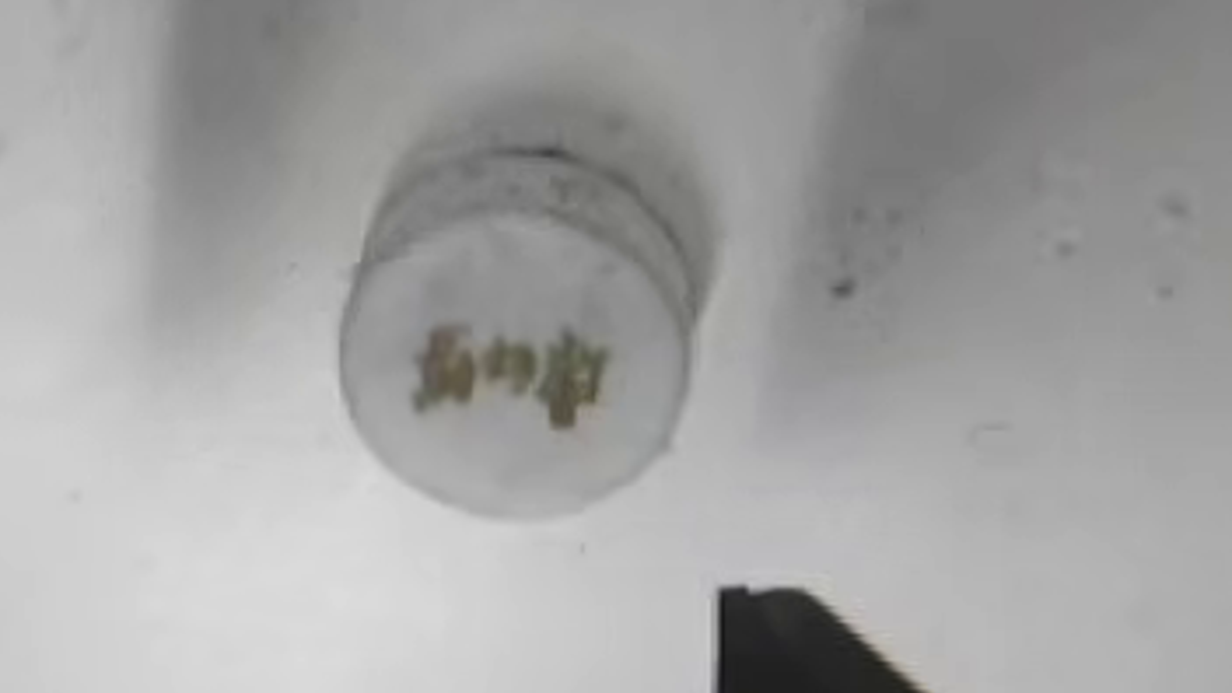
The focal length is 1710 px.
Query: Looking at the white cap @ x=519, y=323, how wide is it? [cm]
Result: approx. 2.7 cm
